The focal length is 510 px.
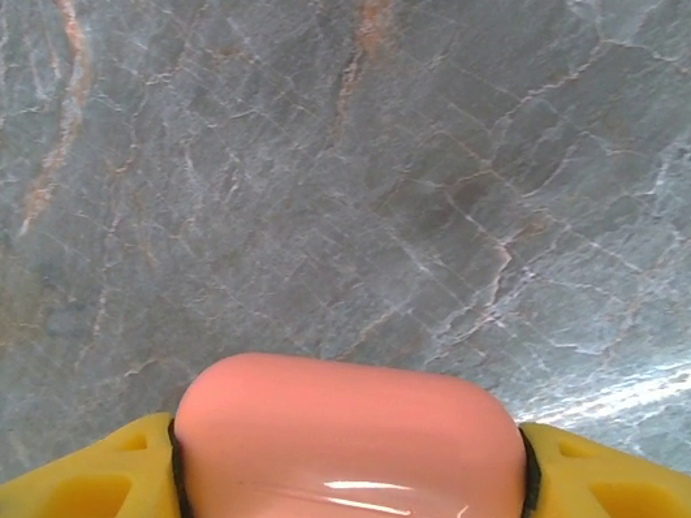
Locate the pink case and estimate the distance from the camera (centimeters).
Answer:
[350,452], 7.3 centimeters

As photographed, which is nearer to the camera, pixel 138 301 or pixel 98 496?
pixel 98 496

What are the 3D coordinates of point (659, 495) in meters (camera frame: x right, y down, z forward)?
(0.042, 0.031, 0.066)

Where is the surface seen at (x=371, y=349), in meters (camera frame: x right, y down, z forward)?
(0.009, 0.031, 0.175)

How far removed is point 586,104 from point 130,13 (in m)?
0.145

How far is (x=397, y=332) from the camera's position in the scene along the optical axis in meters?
0.168

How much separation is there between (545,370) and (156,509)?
0.122 metres

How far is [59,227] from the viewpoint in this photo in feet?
0.718

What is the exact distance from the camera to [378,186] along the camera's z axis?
0.506 ft

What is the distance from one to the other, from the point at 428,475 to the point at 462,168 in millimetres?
93

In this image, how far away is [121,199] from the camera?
0.199m

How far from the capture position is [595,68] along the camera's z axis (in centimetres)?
12.1

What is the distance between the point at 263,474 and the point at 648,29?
125mm

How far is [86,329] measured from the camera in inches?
9.23

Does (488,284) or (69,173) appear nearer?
(488,284)

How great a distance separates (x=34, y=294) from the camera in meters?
0.241

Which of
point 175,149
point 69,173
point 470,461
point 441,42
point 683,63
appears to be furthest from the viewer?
point 69,173

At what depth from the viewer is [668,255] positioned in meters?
0.128
